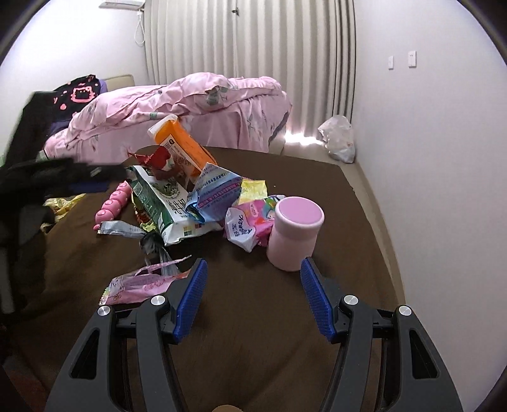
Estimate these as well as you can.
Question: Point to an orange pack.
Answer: column 182, row 143

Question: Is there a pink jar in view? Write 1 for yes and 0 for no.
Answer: 1

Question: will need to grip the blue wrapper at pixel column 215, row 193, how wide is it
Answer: About 49 millimeters

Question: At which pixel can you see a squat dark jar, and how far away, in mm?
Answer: Can't see any squat dark jar

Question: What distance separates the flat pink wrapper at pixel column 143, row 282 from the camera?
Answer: About 159 millimeters

